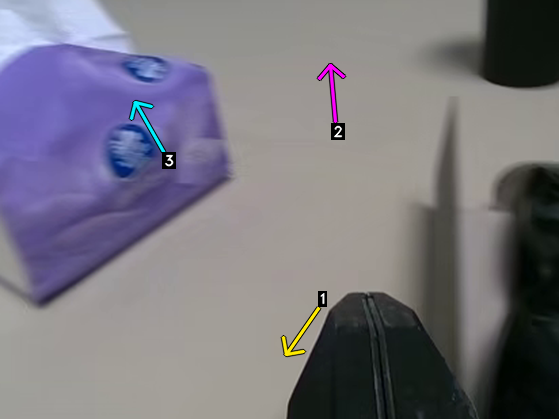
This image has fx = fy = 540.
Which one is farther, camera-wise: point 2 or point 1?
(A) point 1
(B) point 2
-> (B)
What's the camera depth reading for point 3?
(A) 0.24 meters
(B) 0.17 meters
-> (A)
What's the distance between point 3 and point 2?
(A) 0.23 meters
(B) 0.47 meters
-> (A)
